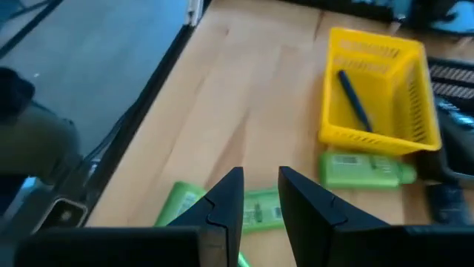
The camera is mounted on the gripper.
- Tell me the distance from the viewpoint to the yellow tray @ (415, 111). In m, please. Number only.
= 0.267
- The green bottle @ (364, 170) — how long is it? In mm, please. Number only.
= 100
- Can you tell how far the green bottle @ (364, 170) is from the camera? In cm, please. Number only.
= 24.9
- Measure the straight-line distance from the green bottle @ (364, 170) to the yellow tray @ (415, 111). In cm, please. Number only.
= 9.4
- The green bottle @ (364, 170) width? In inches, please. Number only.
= 1.4
